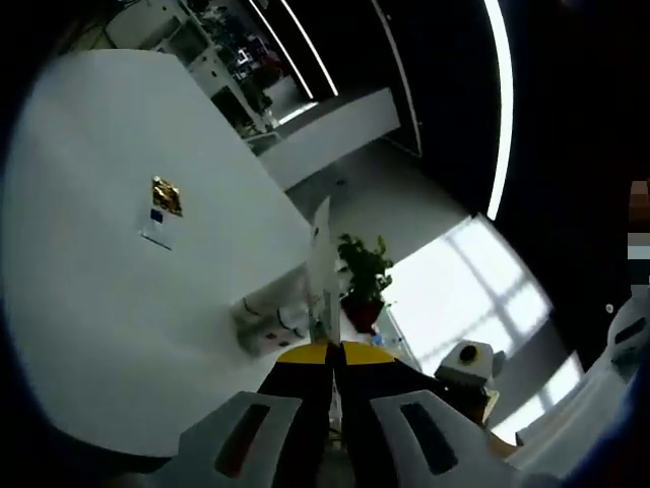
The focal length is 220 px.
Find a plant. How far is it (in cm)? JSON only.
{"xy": [367, 264], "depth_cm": 104.5}
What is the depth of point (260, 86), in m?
2.977
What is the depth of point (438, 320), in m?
2.096
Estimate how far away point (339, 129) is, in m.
2.724
